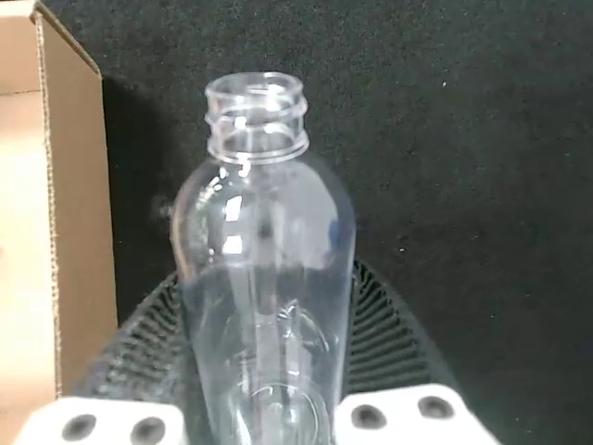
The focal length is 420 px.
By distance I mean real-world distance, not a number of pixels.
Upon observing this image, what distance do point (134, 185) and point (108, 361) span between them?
0.11 metres

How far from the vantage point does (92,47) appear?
0.655ft

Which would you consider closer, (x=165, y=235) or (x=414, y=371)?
(x=414, y=371)

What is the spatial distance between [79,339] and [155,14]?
152 millimetres

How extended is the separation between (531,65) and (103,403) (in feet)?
0.70

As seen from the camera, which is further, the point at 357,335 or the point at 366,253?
the point at 366,253

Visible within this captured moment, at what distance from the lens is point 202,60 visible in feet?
0.65

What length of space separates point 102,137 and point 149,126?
0.82 inches

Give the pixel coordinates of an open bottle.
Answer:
(263,240)

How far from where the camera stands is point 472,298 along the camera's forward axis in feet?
0.58

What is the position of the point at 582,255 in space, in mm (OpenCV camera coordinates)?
(123, 16, 178)

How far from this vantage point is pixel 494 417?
0.555 ft

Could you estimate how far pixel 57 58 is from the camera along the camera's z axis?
0.502ft

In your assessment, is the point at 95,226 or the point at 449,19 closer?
the point at 95,226

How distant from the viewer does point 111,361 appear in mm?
90

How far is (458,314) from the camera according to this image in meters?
0.18

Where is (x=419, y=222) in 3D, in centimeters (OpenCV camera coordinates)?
(5.6, 0.2, 18.2)

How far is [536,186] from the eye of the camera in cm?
18.3
